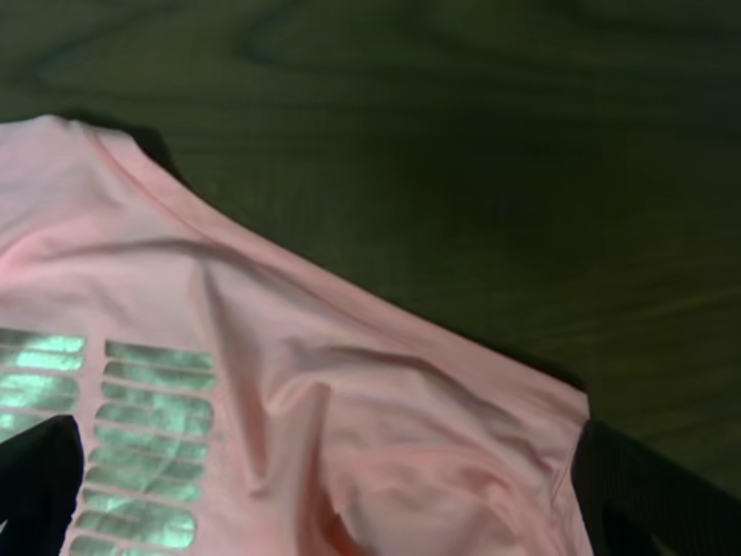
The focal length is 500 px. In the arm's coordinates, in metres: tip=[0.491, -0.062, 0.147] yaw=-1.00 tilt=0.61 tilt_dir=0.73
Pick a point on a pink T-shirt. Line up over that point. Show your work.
Pink T-shirt: pixel (307, 430)
Going straight down, the gripper lands at: (360, 402)
Offset right in the image ≈ -0.026 m
Offset up in the image ≈ -0.014 m
Image right, in the arm's axes = (cos(yaw), sin(yaw)) = (cos(-1.00), sin(-1.00)) = (0.540, -0.841)
Image up, in the arm's axes = (-sin(yaw), cos(yaw)) = (0.841, 0.540)
Move = offset right * image right + offset up * image up = -0.026 * (0.540, -0.841) + (-0.014) * (0.841, 0.540) = (-0.026, 0.014) m
Target = tip + move = (0.491, -0.062) + (-0.026, 0.014) = (0.465, -0.048) m
Distance to move = sqrt((-0.026)^2 + 0.014^2) = 0.030 m
Lined up before the move (within 0.02 m)? 0.030 >= 0.02, so no
